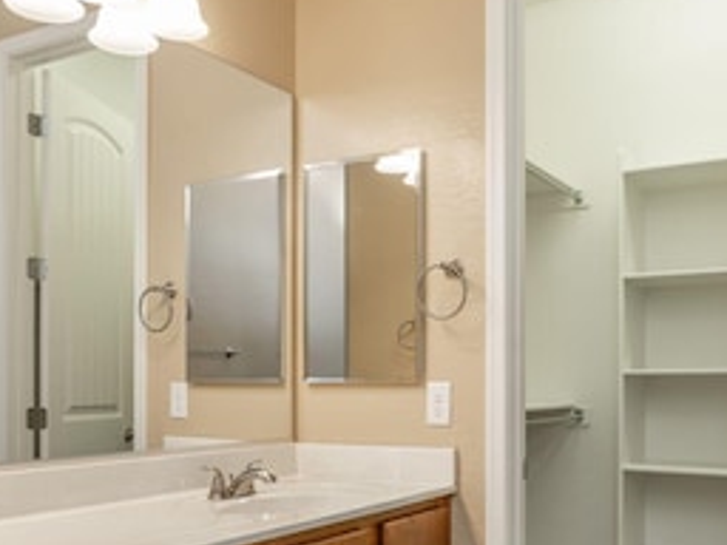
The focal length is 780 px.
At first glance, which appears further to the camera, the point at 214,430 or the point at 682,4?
the point at 682,4

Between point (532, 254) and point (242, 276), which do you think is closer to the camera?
point (242, 276)

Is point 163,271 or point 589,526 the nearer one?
point 163,271

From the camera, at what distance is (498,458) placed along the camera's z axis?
2084mm

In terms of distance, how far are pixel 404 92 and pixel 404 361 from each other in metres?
0.80

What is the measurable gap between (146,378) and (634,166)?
7.64 ft

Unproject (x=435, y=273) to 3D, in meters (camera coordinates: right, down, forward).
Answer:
(0.22, 0.01, 2.28)

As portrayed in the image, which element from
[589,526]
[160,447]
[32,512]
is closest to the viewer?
[32,512]

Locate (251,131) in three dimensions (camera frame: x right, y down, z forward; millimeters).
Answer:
(-327, -408, 2508)

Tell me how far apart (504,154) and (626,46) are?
1.84m

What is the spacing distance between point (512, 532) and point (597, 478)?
1.63 metres

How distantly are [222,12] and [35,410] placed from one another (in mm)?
1247

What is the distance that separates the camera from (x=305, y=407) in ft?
8.10

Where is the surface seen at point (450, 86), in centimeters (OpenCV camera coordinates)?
(26, -52, 233)

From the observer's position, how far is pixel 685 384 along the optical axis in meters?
3.42

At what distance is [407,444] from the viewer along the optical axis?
2254mm

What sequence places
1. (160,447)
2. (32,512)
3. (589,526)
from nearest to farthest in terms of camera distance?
(32,512) → (160,447) → (589,526)

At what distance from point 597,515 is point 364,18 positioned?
2.40 metres

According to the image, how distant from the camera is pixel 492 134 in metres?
2.21

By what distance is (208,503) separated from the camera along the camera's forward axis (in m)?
2.01

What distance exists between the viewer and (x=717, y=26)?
344 cm

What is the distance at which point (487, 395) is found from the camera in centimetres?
212

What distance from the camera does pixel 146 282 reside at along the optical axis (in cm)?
217
